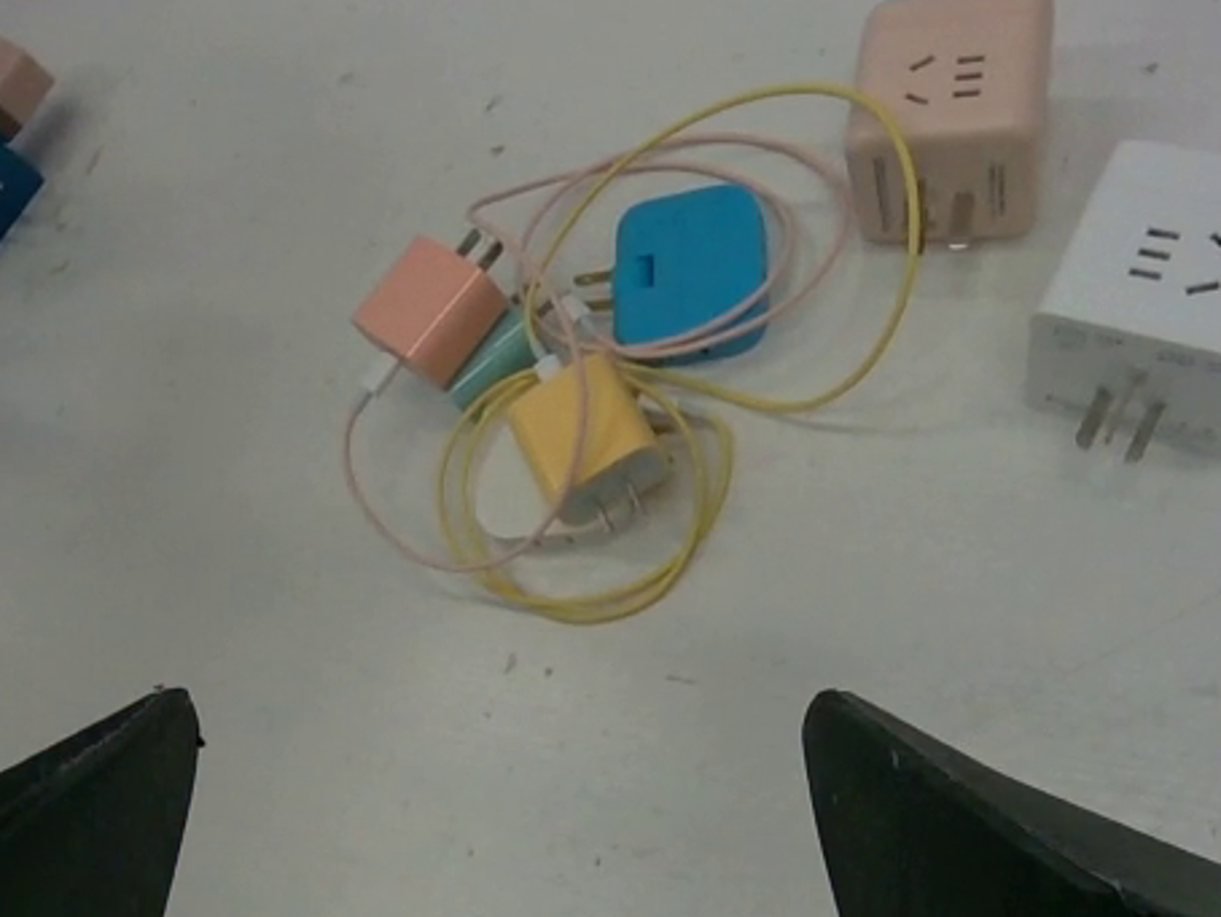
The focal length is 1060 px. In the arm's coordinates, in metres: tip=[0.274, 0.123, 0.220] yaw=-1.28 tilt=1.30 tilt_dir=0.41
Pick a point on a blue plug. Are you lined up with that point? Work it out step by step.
Blue plug: at (692, 248)
Where the gripper would land if lowered straight down: (775, 885)
Error right in the picture ≈ -0.003 m
Error up in the picture ≈ 0.223 m
Picture right, in the arm's axes = (cos(yaw), sin(yaw)) = (cos(-1.28), sin(-1.28)) = (0.287, -0.958)
Picture up, in the arm's axes = (-sin(yaw), cos(yaw)) = (0.958, 0.287)
Move = error right · picture right + error up · picture up = -0.003 · (0.287, -0.958) + 0.223 · (0.958, 0.287) = (0.213, 0.067) m
Target = tip + move = (0.274, 0.123) + (0.213, 0.067) = (0.487, 0.190) m
Length of the move = √(0.213² + 0.067²) = 0.223 m
Lined up (within 0.02 m)? 0.223 ≥ 0.02, so no
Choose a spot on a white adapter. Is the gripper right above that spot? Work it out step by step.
White adapter: at (1195, 251)
Where the gripper would land if lowered straight down: (775, 885)
Error right in the picture ≈ 0.137 m
Error up in the picture ≈ 0.146 m
Picture right, in the arm's axes = (cos(yaw), sin(yaw)) = (cos(-1.28), sin(-1.28)) = (0.287, -0.958)
Picture up, in the arm's axes = (-sin(yaw), cos(yaw)) = (0.958, 0.287)
Move = error right · picture right + error up · picture up = 0.137 · (0.287, -0.958) + 0.146 · (0.958, 0.287) = (0.179, -0.089) m
Target = tip + move = (0.274, 0.123) + (0.179, -0.089) = (0.453, 0.034) m
Length of the move = √(0.179² + (-0.089)²) = 0.200 m
Lined up (within 0.02 m)? 0.200 ≥ 0.02, so no
